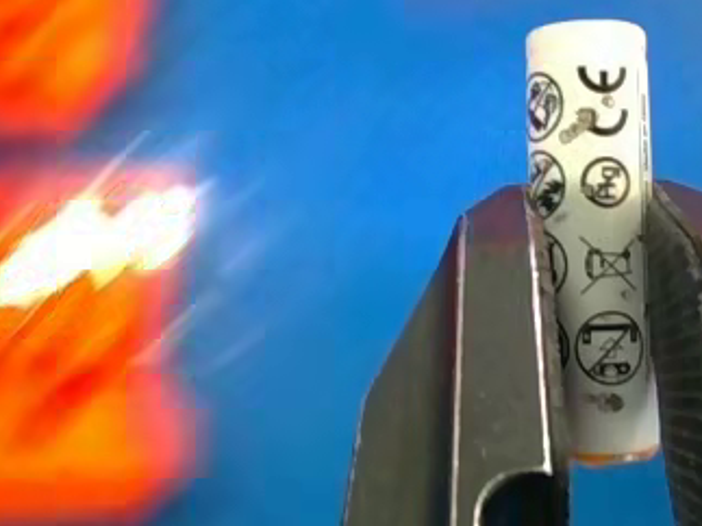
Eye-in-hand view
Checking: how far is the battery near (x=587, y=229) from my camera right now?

About 8.9 centimetres from the camera.

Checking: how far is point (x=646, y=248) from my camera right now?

About 8.8 centimetres from the camera.

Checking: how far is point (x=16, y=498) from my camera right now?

About 12.2 centimetres from the camera.

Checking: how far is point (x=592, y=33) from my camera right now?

About 9.0 centimetres from the camera.

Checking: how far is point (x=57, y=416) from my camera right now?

About 12.6 centimetres from the camera.

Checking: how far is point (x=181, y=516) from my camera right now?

About 12.3 centimetres from the camera.

